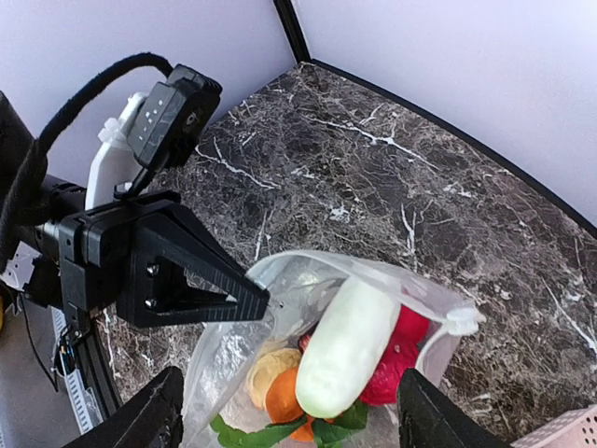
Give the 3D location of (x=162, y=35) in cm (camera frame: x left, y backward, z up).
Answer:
(26.2, -54.6, 38.9)

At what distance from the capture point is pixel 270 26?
67.0 cm

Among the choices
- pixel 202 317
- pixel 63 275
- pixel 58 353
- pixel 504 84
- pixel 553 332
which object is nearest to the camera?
pixel 63 275

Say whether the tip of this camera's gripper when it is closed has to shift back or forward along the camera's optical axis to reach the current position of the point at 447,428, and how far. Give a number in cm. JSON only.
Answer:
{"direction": "back", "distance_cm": 3.5}

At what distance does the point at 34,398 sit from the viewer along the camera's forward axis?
17.97 inches

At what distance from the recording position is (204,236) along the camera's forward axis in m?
0.175

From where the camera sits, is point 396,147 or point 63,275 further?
point 396,147

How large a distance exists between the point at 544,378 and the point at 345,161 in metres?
0.433

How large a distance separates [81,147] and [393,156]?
619 mm

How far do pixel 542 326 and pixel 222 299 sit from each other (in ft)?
1.240

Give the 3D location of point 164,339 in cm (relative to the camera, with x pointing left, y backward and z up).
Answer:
(19.4, -44.8, -17.7)

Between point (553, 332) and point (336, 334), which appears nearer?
point (336, 334)

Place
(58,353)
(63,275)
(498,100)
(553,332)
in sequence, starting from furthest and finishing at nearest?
(58,353) → (498,100) → (553,332) → (63,275)

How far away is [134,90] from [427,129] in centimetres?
57.9

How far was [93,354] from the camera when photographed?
1.544 feet

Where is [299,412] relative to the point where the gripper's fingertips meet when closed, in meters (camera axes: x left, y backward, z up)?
(-0.008, -0.153, -0.112)

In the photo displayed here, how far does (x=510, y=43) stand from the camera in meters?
0.298

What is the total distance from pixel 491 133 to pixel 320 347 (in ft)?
1.451

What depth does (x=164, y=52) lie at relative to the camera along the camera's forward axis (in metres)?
0.571

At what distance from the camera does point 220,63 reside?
662 millimetres

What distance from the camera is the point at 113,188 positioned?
0.517ft

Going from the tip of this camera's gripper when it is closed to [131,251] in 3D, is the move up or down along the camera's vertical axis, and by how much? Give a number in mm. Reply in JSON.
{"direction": "up", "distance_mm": 38}

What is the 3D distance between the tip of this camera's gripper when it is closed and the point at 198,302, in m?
0.094

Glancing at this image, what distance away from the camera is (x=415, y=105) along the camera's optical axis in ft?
1.801

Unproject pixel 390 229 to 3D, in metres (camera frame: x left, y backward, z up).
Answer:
(-0.140, -0.430, -0.006)

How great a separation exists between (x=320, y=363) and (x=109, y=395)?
0.419 meters

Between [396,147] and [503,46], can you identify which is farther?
[396,147]
